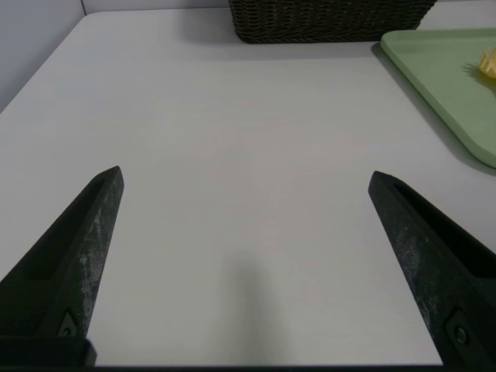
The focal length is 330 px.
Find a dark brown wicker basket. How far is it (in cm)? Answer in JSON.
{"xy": [272, 21], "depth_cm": 41.3}
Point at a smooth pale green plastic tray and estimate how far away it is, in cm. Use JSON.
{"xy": [435, 56], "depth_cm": 39.6}
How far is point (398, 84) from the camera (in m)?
0.35
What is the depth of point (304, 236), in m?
0.22
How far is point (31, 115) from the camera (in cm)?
33.4
